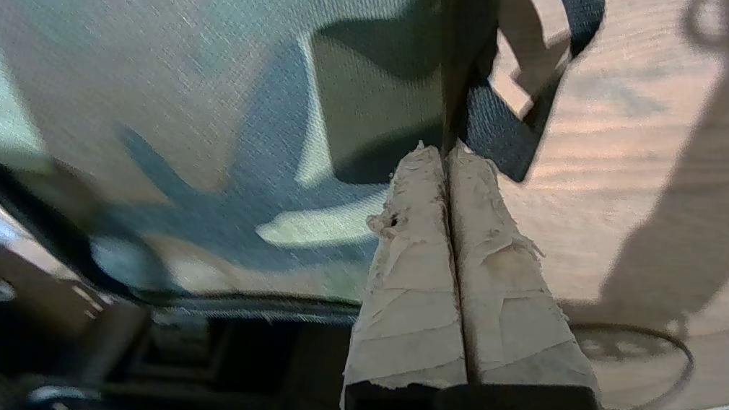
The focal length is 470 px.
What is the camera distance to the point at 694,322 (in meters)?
0.505

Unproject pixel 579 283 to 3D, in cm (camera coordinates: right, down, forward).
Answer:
(22.8, 8.4, 47.9)

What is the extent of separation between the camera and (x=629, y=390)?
0.676 m

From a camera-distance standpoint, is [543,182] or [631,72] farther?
[543,182]

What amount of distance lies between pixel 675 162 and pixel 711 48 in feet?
0.323

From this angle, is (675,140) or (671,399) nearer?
(675,140)

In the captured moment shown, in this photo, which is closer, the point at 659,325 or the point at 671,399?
the point at 659,325

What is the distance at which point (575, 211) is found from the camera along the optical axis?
1.295ft

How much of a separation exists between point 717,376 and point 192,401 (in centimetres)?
66.6

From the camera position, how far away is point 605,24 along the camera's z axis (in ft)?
0.865

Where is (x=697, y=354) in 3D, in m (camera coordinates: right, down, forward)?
(0.428, 0.193, 0.566)

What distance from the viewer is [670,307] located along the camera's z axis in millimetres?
489

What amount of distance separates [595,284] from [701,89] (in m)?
0.252

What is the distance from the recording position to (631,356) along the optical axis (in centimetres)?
59.3

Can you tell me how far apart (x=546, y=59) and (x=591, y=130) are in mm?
75

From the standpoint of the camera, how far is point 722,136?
0.309 metres

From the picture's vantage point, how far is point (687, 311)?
49.1 centimetres
